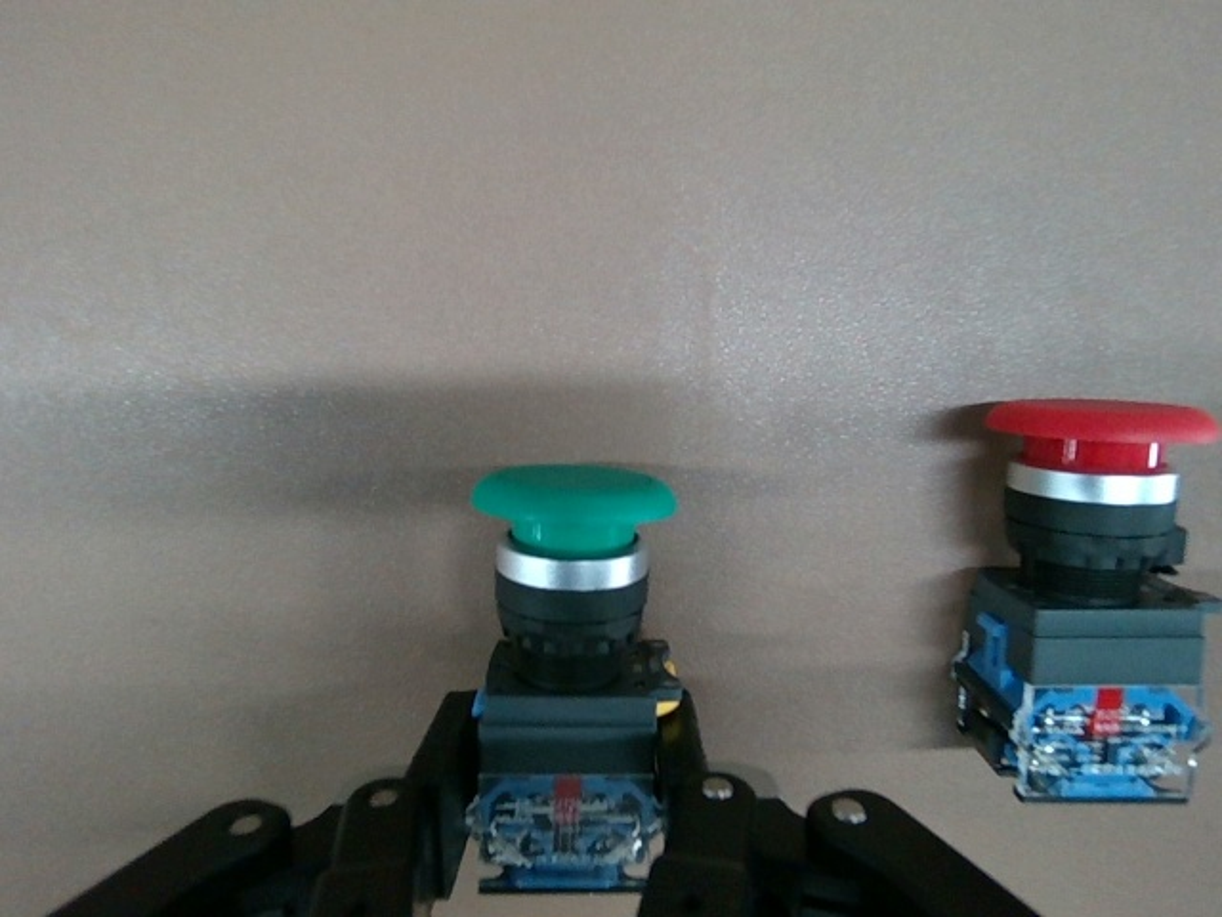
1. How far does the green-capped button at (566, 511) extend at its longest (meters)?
0.035
